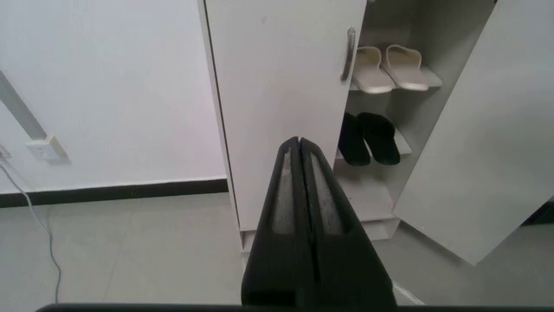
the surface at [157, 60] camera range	30.3 inches
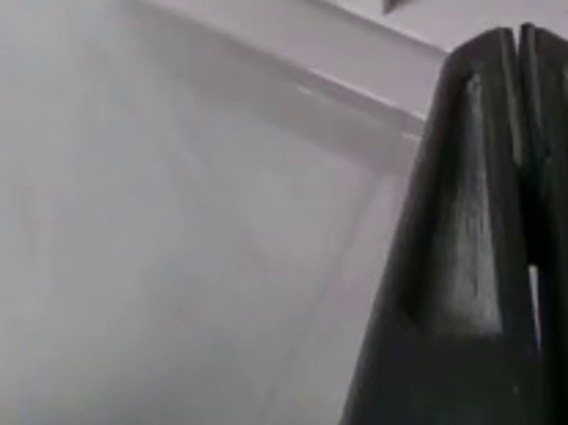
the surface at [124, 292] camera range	31.6 inches
